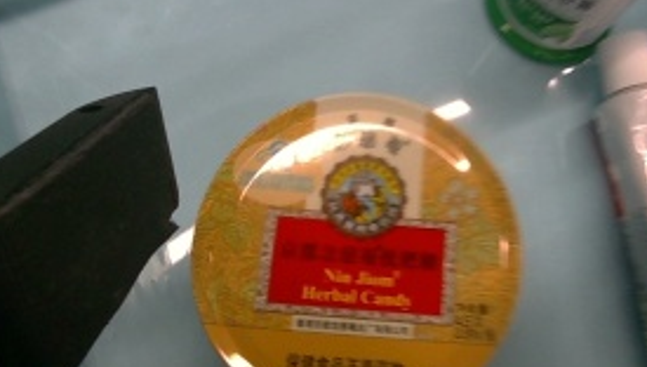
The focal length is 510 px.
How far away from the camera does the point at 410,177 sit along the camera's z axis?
0.111 metres

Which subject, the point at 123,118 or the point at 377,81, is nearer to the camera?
the point at 123,118

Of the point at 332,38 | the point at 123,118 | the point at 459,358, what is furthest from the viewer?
the point at 332,38

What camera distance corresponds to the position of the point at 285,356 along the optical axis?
10.5cm

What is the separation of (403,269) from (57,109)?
106 millimetres

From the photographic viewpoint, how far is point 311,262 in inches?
4.27

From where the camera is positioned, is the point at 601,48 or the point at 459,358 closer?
the point at 459,358

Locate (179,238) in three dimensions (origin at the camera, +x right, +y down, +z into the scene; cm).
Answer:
(-3.6, 1.4, 13.9)

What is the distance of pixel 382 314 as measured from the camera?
0.106 metres

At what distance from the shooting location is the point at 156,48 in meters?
0.151

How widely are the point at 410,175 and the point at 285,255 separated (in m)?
0.031

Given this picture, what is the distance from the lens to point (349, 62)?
145mm

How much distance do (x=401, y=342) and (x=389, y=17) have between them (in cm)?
9.2

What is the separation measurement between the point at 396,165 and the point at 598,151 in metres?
0.065

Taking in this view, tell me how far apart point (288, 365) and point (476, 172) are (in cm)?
5.6

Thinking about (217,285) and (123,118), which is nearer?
(123,118)

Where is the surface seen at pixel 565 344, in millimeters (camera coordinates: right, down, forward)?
(61, 41, 124)

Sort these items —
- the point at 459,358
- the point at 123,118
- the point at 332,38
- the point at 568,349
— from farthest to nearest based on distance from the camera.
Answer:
the point at 332,38 → the point at 568,349 → the point at 459,358 → the point at 123,118

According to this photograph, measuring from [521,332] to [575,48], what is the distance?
7.8cm

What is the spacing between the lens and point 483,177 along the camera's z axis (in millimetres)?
109

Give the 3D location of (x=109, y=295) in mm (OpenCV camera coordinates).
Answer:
(-26, 14, 68)

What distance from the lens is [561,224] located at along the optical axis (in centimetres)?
13.0

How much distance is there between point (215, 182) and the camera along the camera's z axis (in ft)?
0.373
